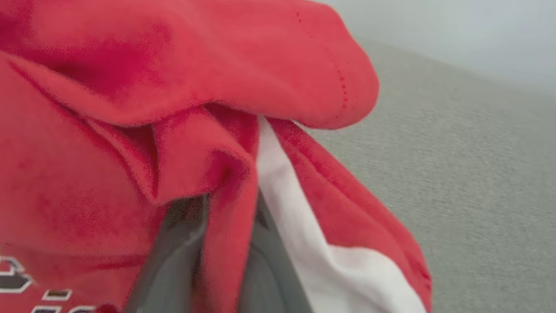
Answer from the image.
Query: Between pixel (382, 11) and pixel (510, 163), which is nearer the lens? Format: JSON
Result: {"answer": "pixel (510, 163)"}
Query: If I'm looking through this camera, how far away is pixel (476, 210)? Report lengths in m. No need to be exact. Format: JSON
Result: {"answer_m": 0.26}
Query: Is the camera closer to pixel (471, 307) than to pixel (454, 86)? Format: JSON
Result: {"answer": true}
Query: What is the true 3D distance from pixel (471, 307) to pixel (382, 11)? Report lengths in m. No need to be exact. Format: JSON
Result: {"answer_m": 0.32}
